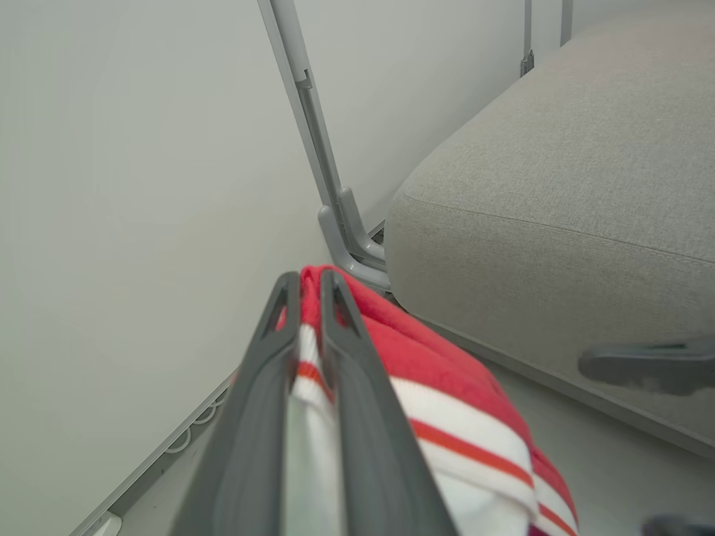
- What's the range from the camera to the spot at (x=92, y=281)?
- Roughly 18.7 inches.
- is the spot at (x=526, y=90) further away than 50 inches from cam
True or false?
- false
- What depth would a depth sensor at the camera report for the spot at (x=508, y=178)?
- 19.4 inches or so.
- camera to the spot at (x=435, y=78) distance pls
- Around 40.0 inches.
- Roughly how far is the spot at (x=526, y=90) from the spot at (x=255, y=408) in the actual scene?
- Somewhere around 30.9 inches.
